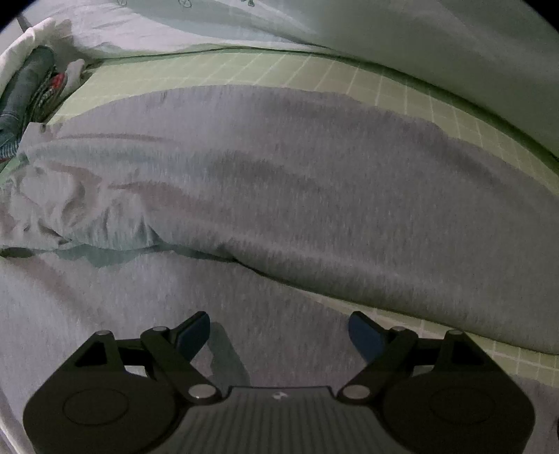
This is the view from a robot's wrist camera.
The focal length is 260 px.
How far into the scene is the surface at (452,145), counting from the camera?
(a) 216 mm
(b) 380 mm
a
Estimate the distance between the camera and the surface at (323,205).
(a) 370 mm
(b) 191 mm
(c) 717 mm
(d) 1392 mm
b
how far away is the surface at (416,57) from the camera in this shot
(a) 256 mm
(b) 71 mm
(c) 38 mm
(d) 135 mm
a
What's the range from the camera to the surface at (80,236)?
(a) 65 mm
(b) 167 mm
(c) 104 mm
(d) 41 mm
b
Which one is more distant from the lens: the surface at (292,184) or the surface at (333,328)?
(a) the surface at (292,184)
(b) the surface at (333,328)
a
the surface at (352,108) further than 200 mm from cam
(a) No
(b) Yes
b
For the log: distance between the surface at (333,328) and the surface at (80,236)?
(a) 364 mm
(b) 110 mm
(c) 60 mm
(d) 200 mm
d
